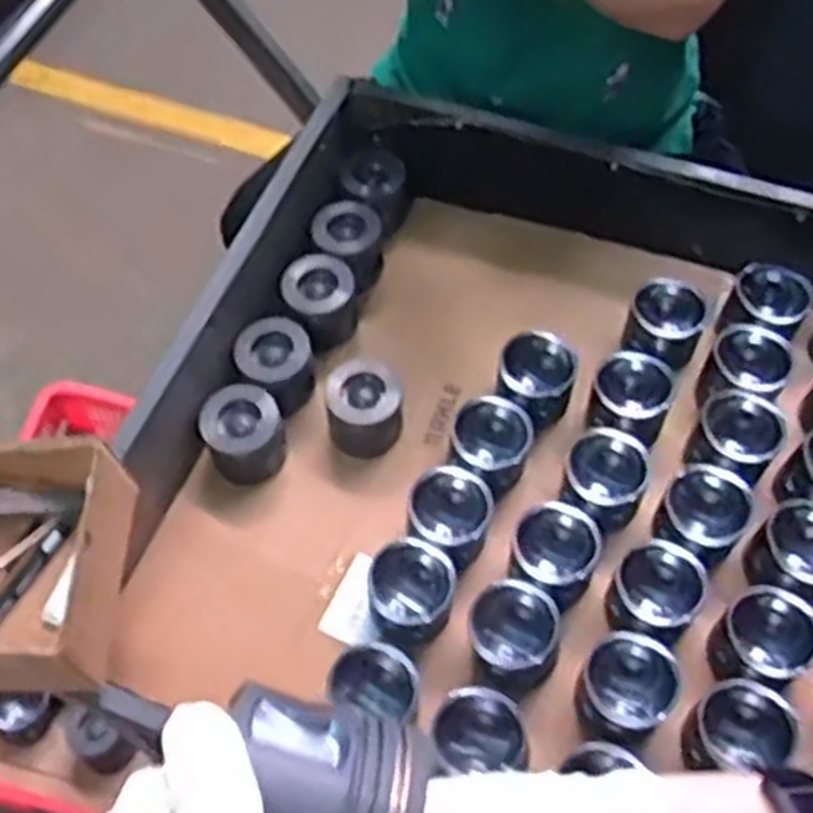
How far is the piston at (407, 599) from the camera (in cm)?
99.0
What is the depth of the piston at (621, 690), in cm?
92.2
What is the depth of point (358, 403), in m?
1.05
